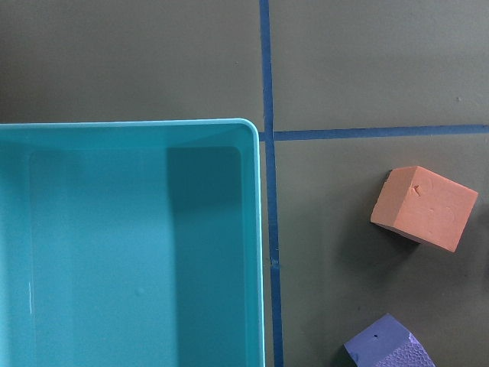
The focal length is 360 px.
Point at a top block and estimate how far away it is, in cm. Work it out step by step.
Position in the image: (422, 206)
Edges: (410, 239), (437, 174)
Apparent size = sqrt((437 - 410)**2 + (239 - 174)**2) = 70 px
True size ~ 6.4 cm
Distance = focal length * true size / apparent size = 360 * 6.4 / 70 = 32.9 cm
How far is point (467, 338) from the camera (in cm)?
38.8
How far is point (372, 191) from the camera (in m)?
0.382
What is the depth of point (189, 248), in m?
0.374
